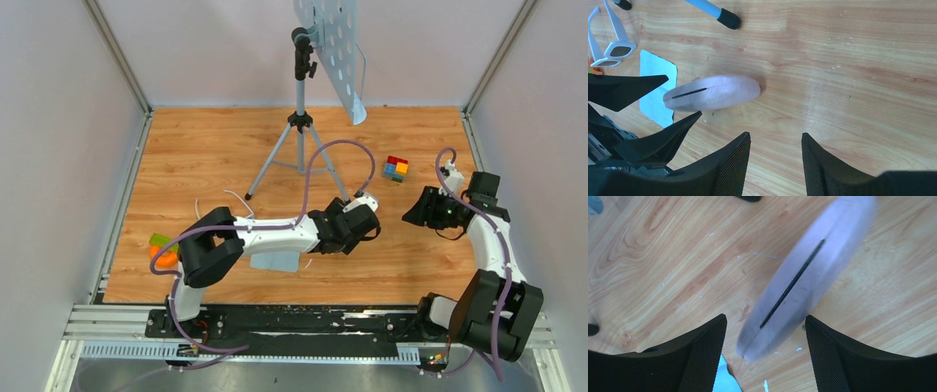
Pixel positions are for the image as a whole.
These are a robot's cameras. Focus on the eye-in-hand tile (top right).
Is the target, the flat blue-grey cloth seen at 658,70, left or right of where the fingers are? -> left
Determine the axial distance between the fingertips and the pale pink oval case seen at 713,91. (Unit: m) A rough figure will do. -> 0.08 meters
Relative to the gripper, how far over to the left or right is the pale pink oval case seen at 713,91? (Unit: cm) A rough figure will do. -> left 7 centimeters
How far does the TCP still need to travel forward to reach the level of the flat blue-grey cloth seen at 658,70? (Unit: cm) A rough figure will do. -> 23 centimeters
